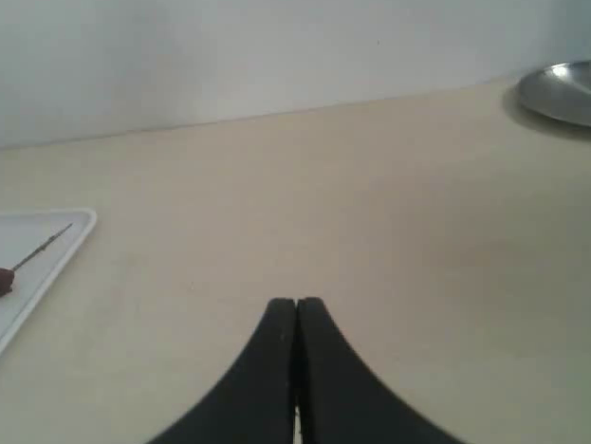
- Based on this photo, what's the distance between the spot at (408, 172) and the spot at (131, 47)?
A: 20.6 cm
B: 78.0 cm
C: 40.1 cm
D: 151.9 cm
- C
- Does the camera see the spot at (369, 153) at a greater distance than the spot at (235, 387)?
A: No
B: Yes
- B
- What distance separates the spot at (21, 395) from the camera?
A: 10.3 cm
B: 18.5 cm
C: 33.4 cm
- C
